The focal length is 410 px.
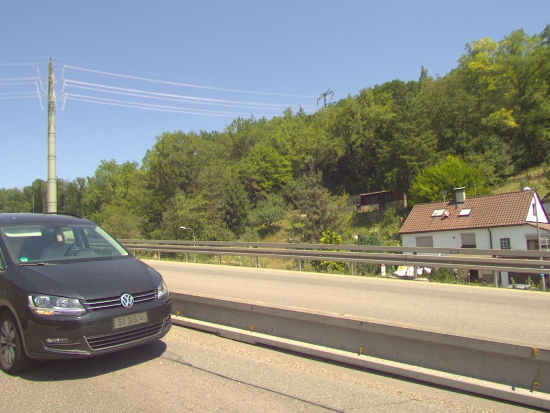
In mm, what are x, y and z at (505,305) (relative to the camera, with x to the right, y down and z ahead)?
(4277, 1803, 7996)

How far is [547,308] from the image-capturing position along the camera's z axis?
7637 millimetres

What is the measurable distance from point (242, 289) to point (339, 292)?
2313 mm

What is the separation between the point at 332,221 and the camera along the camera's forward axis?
39.8m

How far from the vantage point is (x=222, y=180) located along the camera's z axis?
76.4 m

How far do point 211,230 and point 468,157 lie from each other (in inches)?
1568

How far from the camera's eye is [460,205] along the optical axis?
41.3 meters

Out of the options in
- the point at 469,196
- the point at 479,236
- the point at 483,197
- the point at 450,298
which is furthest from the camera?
the point at 469,196

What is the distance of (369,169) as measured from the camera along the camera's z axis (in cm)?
7941

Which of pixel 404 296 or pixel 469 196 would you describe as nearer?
pixel 404 296

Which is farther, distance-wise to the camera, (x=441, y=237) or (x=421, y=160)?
(x=421, y=160)

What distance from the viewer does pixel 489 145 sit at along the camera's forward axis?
6105 centimetres

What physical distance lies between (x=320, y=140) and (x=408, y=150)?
71.7 ft

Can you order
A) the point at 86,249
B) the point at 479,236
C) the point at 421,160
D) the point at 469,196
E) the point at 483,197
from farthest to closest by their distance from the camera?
the point at 421,160 → the point at 469,196 → the point at 483,197 → the point at 479,236 → the point at 86,249

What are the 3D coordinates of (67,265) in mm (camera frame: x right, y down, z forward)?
(-2642, 732, 5028)

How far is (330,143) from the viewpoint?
7670 centimetres

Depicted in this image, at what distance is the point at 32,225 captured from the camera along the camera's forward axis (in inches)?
226

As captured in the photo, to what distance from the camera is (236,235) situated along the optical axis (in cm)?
7218

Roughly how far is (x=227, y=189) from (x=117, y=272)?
6823 cm

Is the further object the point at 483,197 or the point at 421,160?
the point at 421,160

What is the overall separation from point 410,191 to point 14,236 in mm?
58276

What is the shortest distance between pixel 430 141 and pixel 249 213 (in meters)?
34.0

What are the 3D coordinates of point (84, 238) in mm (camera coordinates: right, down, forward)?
(-2941, 475, 6134)
